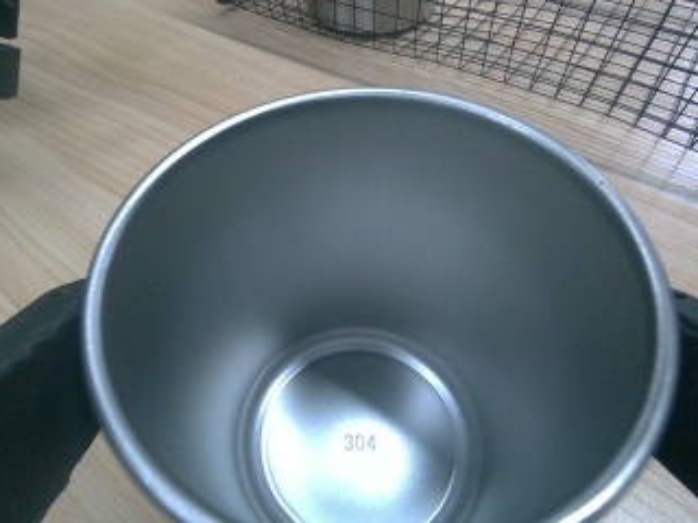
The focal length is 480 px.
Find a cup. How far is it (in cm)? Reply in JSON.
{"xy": [376, 271], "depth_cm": 10.4}
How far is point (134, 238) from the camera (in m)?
0.074
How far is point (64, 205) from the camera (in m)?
0.231
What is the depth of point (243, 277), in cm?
9.6
